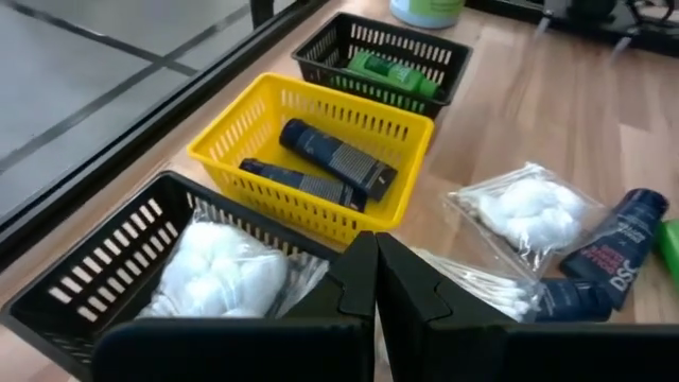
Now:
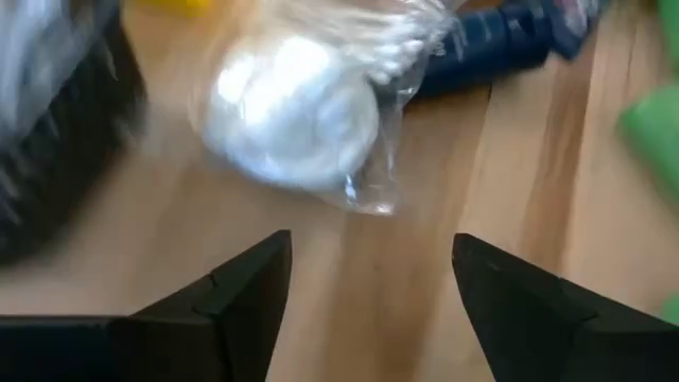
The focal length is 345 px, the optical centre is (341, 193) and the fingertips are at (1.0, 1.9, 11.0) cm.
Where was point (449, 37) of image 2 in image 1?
[542, 300]
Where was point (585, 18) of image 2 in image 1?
[625, 282]
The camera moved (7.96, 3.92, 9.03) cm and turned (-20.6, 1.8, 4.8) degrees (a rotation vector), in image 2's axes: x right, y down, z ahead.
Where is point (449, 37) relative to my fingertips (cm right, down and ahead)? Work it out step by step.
Match in image 1: (542, 300)
Lens distortion: small
Without the rotation = (542, 300) rotated by (20.6, -1.8, -4.8) degrees = (524, 156)
Disparity in y = 156 − 37 = 119 px
Pixels from centre = 156 − 193 = -37 px
Depth = (focal length × move down − pixels from centre × move ahead) ÷ disparity = (345 × 3.92 − (-37) × 9.03) ÷ 119 = (1352.4 − (-334.11)) ÷ 119 = 1686.51 ÷ 119 = 14.2 cm
Right of the camera = (x − centre x) × depth ÷ focal length = (449 − 341) × 14.2 ÷ 345 = 4.4 cm
Down from the camera = (y − centre y) × depth ÷ focal length = (37 − 193) × 14.2 ÷ 345 = -6.4 cm
Offset = (right, down, depth) − fingertips = (4.4, -6.4, 14.2) − (1.0, 1.9, 11.0) = (3.4, -8.3, 3.2) cm
Between the fingers? no
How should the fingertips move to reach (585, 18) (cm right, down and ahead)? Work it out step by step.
Match in image 1: (625, 282)
Lens distortion: small
Without the rotation = (625, 282) rotated by (20.6, -1.8, -4.8) degrees = (604, 133)
Disparity in y = 133 − 18 = 115 px
Pixels from centre = 133 − 193 = -60 px
Depth = (focal length × move down − pixels from centre × move ahead) ÷ disparity = (345 × 3.92 − (-60) × 9.03) ÷ 115 = (1352.4 − (-541.8)) ÷ 115 = 1894.2 ÷ 115 = 16.5 cm
Right of the camera ≈ 11.8 cm
Down from the camera ≈ -8.6 cm
Offset = (right, down, depth) − fingertips = (11.8, -8.6, 16.5) − (1.0, 1.9, 11.0) = (10.8, -10.5, 5.5) cm
Between the fingers? no
